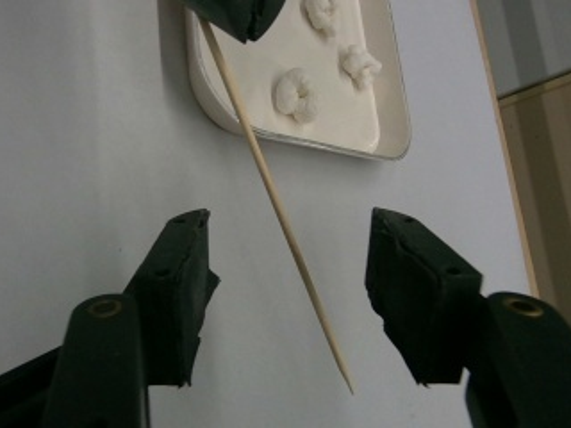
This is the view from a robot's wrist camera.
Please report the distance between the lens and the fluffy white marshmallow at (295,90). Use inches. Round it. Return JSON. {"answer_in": 7}
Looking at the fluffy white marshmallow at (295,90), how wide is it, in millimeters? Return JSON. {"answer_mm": 20}
